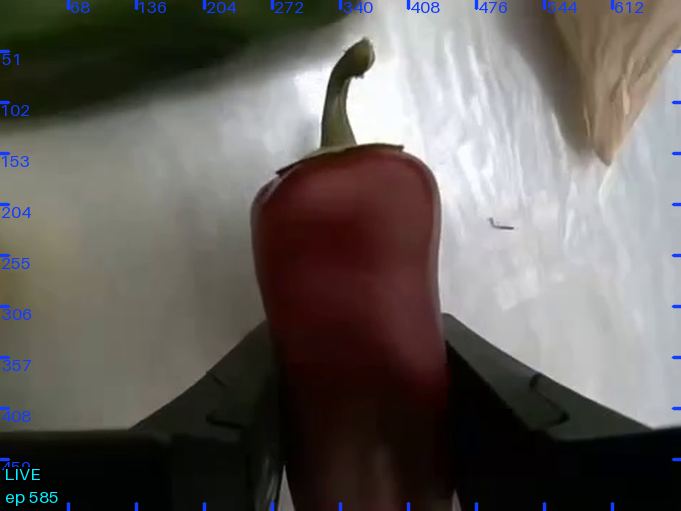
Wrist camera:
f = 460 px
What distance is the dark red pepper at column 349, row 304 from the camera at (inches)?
around 2.8 inches
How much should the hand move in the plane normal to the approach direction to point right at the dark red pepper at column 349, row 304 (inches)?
0.2 inches to the left / 0.9 inches up
